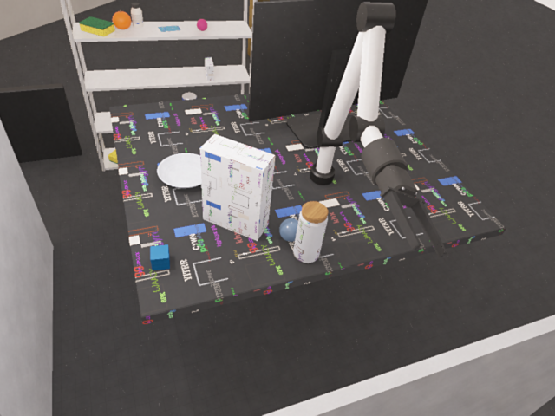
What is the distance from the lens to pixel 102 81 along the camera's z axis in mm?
1871

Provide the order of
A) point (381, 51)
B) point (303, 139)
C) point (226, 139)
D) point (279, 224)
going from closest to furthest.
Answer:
point (381, 51) < point (226, 139) < point (279, 224) < point (303, 139)

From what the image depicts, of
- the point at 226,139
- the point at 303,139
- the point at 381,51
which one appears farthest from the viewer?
the point at 303,139

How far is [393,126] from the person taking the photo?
4.876 ft

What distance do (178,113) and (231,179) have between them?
1.900 feet

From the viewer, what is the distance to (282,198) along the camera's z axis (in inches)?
46.16

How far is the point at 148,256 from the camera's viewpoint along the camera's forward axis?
39.00 inches

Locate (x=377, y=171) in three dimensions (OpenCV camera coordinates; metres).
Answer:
(0.184, -0.068, 0.785)

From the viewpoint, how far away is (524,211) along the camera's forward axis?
216.8cm

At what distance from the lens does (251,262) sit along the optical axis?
100.4 centimetres

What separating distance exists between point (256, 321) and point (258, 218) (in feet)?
2.320

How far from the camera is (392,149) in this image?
795mm

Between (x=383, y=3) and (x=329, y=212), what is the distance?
1.726 feet

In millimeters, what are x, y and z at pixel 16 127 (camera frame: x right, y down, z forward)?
(-1183, -364, 1970)

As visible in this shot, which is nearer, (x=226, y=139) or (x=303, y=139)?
(x=226, y=139)

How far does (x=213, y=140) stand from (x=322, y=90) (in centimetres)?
49.6

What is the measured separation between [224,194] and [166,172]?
0.899 ft

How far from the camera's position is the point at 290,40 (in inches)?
45.27

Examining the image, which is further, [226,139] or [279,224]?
[279,224]

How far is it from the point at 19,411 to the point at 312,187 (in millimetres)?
919

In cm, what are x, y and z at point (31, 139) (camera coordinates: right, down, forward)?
(-115.2, -31.9, 203.2)

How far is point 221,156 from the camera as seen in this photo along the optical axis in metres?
0.923
